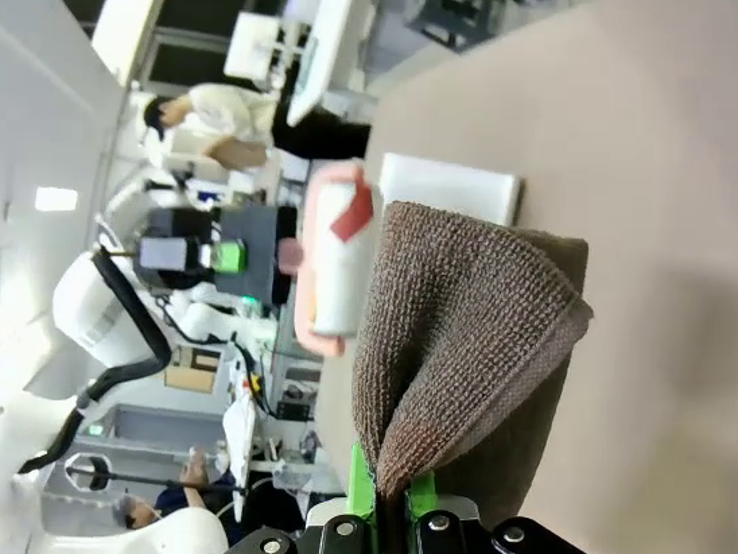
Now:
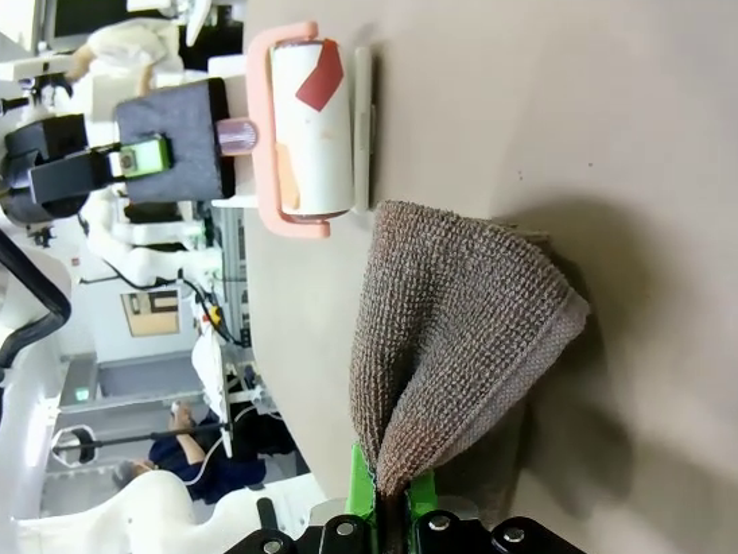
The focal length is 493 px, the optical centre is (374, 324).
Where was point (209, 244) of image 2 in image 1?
[264, 315]
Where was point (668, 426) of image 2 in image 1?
[719, 450]
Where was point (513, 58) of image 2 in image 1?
[639, 204]
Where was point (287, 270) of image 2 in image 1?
hidden
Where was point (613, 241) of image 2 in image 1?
[693, 331]
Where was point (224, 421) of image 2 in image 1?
[240, 485]
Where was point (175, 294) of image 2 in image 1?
[218, 356]
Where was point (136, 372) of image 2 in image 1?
[155, 422]
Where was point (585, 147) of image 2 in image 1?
[681, 269]
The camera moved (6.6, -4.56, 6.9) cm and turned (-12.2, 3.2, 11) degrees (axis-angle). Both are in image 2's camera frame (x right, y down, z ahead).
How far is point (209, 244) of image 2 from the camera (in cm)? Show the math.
Match in image 1: (264, 315)
Lens distortion: too large to triangulate
Depth by eye ≈ 229.8 cm
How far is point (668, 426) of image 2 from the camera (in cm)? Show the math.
Match in image 1: (719, 450)
Lens distortion: too large to triangulate
Depth by eye ≈ 13.4 cm
